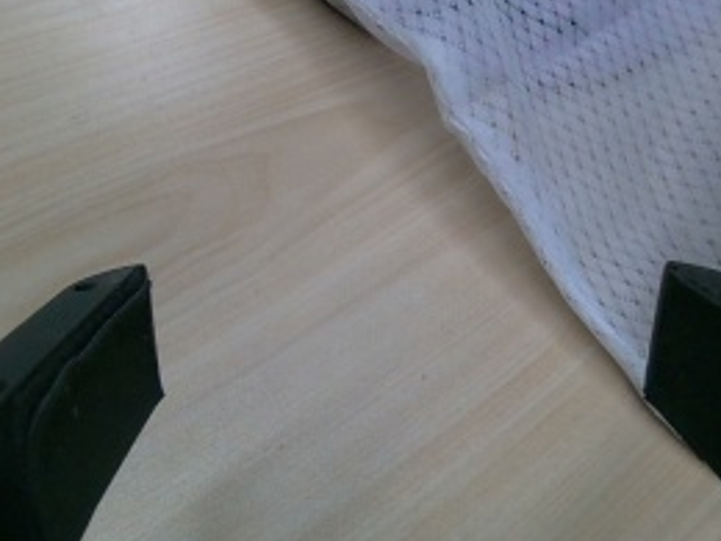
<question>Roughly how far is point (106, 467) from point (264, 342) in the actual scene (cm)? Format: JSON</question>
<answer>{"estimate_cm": 9.2}</answer>
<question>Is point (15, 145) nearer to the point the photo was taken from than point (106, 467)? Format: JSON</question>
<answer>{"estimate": false}</answer>
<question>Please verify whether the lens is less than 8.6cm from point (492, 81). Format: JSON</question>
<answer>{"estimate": false}</answer>
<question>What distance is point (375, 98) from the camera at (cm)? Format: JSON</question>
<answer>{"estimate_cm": 22.7}</answer>
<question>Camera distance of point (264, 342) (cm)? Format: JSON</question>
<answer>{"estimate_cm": 17.4}</answer>
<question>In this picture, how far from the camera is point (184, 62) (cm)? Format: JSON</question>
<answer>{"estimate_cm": 22.1}</answer>
